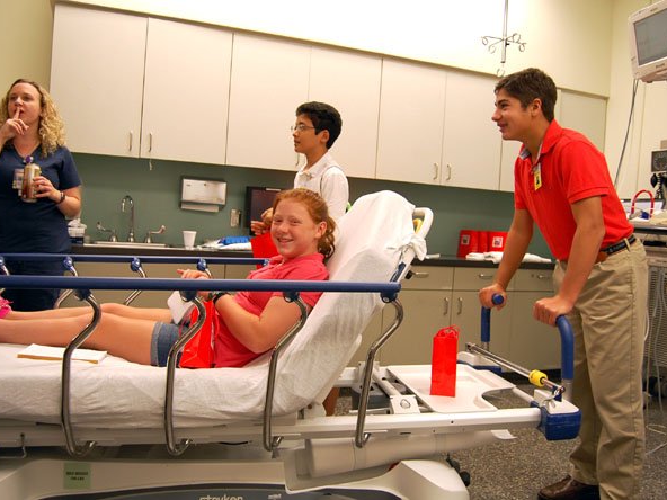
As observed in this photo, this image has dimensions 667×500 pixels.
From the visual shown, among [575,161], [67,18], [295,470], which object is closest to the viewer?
[295,470]

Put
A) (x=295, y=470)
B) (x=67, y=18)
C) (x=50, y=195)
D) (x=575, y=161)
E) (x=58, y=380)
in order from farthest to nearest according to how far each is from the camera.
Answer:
(x=67, y=18), (x=50, y=195), (x=575, y=161), (x=295, y=470), (x=58, y=380)

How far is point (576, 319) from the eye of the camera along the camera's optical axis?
1.99 m

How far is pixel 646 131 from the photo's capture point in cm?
416

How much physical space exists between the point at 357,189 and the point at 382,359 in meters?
1.32

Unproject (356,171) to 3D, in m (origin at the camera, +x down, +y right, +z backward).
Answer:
(-0.54, 0.16, -3.70)

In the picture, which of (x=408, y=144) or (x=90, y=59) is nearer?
(x=90, y=59)

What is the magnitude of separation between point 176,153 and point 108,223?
0.67m

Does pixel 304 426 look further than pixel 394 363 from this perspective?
No

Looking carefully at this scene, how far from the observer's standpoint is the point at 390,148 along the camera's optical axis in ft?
12.4

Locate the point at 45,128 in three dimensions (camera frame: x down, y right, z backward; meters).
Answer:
(-0.51, -1.21, -2.26)

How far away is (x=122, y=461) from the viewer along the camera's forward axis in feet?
4.27

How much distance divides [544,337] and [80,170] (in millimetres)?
3294

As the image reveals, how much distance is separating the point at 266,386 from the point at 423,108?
9.89 feet

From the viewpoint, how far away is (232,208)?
372 cm

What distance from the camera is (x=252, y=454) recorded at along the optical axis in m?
1.43

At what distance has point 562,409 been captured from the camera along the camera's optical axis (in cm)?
140

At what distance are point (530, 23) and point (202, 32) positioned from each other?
2582mm

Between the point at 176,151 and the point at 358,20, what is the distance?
1578 millimetres

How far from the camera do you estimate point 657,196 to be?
12.7ft

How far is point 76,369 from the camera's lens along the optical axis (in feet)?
4.05

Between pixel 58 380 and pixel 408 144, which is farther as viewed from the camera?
pixel 408 144

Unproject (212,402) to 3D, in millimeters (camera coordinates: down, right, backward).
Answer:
(351, -278, -1234)
